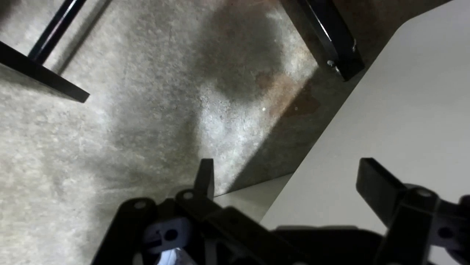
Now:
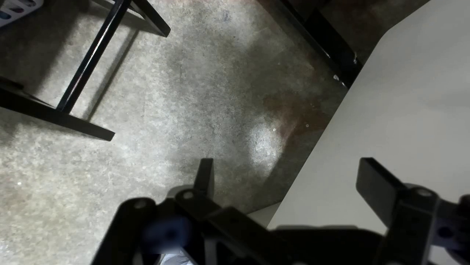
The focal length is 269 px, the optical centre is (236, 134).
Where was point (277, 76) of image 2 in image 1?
[272, 53]
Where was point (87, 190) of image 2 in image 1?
[53, 156]
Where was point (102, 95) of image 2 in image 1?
[77, 48]
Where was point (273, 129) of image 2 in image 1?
[262, 108]
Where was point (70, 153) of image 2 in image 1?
[34, 112]
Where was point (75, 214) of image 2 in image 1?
[37, 181]
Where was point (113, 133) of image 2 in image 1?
[87, 94]
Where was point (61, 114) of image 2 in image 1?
[33, 64]
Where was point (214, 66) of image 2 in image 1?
[207, 34]
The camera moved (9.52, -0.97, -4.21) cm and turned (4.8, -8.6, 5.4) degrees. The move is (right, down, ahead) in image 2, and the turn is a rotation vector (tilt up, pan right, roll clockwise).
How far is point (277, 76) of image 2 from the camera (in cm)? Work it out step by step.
Same point in image 1: (272, 53)
Lens distortion: small
Corrected for the turn = (272, 53) rotated by (-4.8, 8.6, -5.4) degrees = (306, 70)
Parallax in x = 306 − 277 = 29 px
Pixels from centre = 306 − 236 = 70 px
Depth = (focal length × move right − pixels from centre × move ahead) / parallax = (269 × 9.52 − 70 × (-4.21)) / 29 = (2560.88 − (-294.7)) / 29 = 2855.58 / 29 = 98.5 cm
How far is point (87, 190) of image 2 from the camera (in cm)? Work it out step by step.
Same point in image 1: (53, 156)
Lens distortion: small
Corrected for the turn = (53, 156) rotated by (-4.8, 8.6, -5.4) degrees = (109, 190)
Parallax in x = 109 − 87 = 22 px
Pixels from centre = 109 − 236 = -127 px
Depth = (focal length × move right − pixels from centre × move ahead) / parallax = (269 × 9.52 − (-127) × (-4.21)) / 22 = (2560.88 − 534.67) / 22 = 2026.21 / 22 = 92.1 cm
